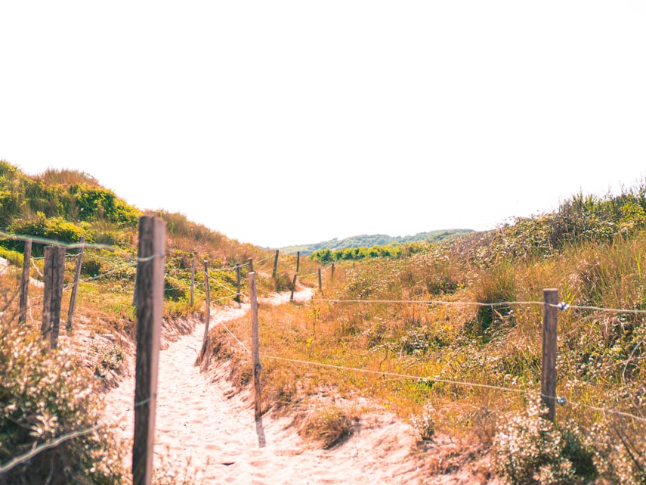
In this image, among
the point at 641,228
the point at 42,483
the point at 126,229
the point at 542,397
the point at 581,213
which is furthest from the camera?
the point at 126,229

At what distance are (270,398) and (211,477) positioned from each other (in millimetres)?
2088

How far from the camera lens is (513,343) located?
6.69m

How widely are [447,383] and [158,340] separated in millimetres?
4751

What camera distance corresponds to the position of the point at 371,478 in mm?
5027

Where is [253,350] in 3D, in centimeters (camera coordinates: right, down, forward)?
(-107, 167, 721)

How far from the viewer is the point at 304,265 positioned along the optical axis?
29.9 m

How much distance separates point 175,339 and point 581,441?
1061 cm

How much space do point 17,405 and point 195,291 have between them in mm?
15009

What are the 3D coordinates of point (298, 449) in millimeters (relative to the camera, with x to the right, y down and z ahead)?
(-311, 2610, 5860)

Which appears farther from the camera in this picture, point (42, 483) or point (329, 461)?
point (329, 461)

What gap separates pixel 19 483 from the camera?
271cm

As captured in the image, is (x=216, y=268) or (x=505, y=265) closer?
(x=505, y=265)

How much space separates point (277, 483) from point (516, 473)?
8.19 feet

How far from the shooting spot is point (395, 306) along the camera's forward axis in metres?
10.4

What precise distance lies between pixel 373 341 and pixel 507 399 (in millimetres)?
4076

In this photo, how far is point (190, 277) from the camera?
19.3 m

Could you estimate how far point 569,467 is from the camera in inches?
150

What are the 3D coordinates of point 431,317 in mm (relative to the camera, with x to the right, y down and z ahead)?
(2162, 1488, 9163)

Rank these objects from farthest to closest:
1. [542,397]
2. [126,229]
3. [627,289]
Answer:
[126,229] > [627,289] > [542,397]

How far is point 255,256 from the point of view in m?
28.0

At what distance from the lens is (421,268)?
12394mm

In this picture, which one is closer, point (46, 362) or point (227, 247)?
point (46, 362)
